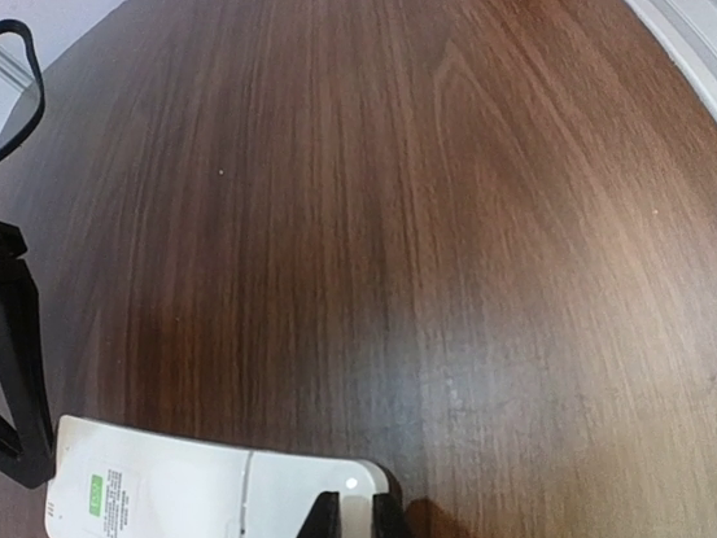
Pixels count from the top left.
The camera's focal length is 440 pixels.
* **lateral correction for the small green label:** left 9.1 cm
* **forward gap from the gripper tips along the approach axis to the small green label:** 2.2 cm
